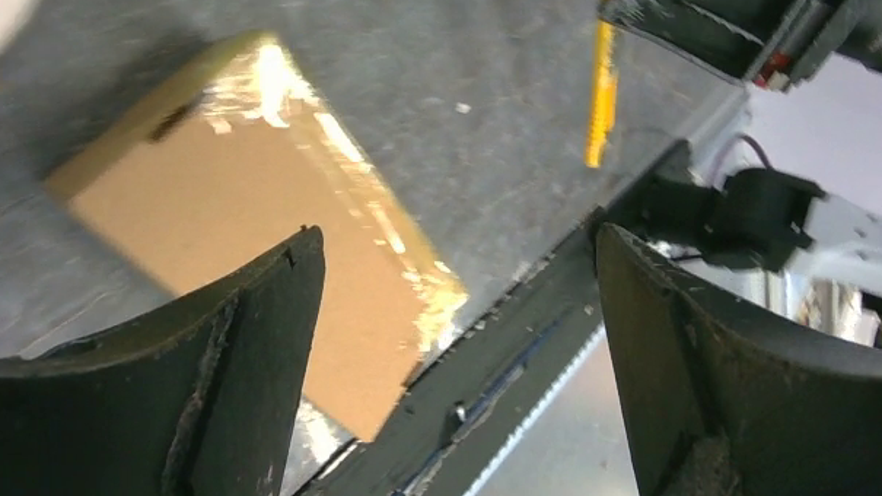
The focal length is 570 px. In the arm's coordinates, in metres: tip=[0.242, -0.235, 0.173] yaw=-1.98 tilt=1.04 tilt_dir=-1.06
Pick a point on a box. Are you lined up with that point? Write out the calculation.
Box: at (232, 158)
Where the gripper would land, going straight down: (258, 193)
Error right in the picture ≈ -0.010 m
Error up in the picture ≈ 0.014 m
Picture right, in the arm's axes = (cos(yaw), sin(yaw)) = (cos(-1.98), sin(-1.98)) = (-0.398, -0.917)
Picture up, in the arm's axes = (-sin(yaw), cos(yaw)) = (0.917, -0.398)
Move = error right × picture right + error up × picture up = -0.010 × (-0.398, -0.917) + 0.014 × (0.917, -0.398) = (0.017, 0.004) m
Target = tip + move = (0.242, -0.235) + (0.017, 0.004) = (0.259, -0.231) m
Distance to move = √(0.017² + 0.004²) = 0.017 m
Lined up (within 0.02 m)? 0.017 < 0.02, so yes
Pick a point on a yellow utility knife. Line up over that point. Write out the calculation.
Yellow utility knife: at (601, 121)
Where the gripper would land, going straight down: (258, 193)
Error right in the picture ≈ 0.193 m
Error up in the picture ≈ 0.023 m
Picture right, in the arm's axes = (cos(yaw), sin(yaw)) = (cos(-1.98), sin(-1.98)) = (-0.398, -0.917)
Picture up, in the arm's axes = (-sin(yaw), cos(yaw)) = (0.917, -0.398)
Move = error right × picture right + error up × picture up = 0.193 × (-0.398, -0.917) + 0.023 × (0.917, -0.398) = (-0.056, -0.186) m
Target = tip + move = (0.242, -0.235) + (-0.056, -0.186) = (0.186, -0.421) m
Distance to move = √((-0.056)² + (-0.186)²) = 0.194 m
Already lined up (within 0.02 m)? 0.194 ≥ 0.02, so no
